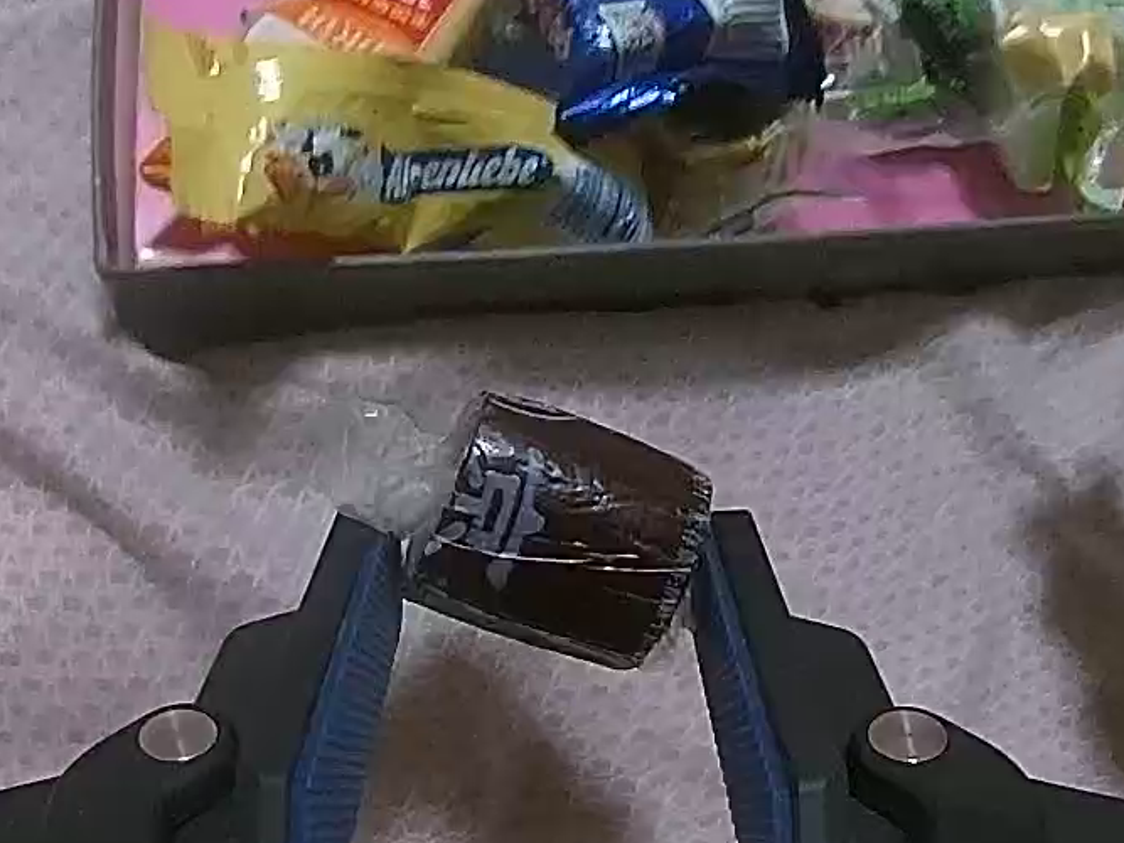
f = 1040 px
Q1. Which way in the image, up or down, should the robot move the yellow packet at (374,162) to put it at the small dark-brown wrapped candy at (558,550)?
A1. down

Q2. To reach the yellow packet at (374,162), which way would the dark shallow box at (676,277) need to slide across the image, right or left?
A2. left

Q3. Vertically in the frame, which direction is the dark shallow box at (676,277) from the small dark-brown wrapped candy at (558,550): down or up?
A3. up

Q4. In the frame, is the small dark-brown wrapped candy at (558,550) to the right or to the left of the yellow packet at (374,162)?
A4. right

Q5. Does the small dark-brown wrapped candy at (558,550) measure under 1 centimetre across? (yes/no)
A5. No

